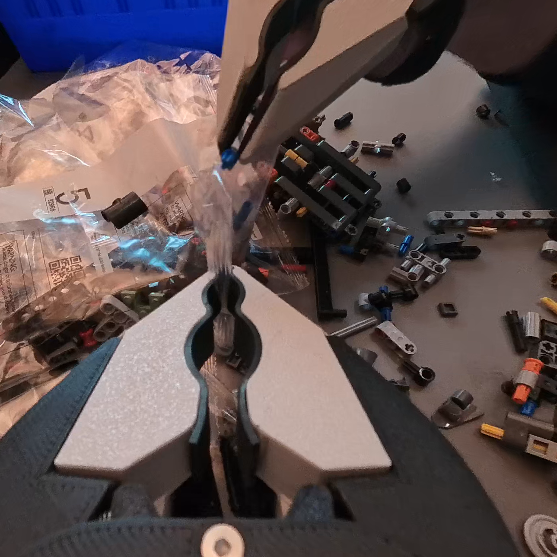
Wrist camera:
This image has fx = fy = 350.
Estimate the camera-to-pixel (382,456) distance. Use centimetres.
6.6
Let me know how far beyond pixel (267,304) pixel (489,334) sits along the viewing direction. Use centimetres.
10.4
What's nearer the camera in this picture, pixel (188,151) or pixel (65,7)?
pixel (188,151)
